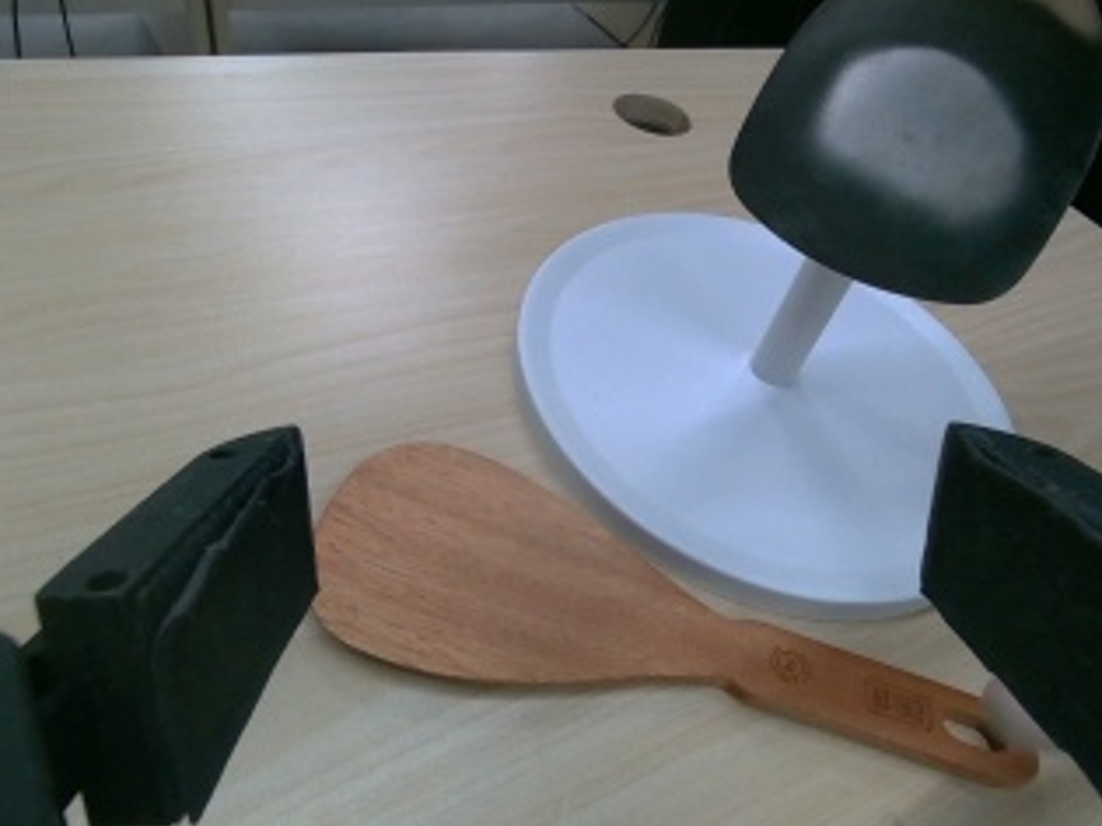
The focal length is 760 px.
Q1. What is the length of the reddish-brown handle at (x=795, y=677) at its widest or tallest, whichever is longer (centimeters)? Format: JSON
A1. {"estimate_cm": 9.4}

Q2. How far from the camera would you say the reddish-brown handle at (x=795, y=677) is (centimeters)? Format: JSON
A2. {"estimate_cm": 21.7}

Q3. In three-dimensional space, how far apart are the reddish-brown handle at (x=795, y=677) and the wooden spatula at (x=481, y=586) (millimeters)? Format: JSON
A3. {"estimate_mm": 94}

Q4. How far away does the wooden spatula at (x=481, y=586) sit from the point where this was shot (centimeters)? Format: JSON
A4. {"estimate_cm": 22.0}

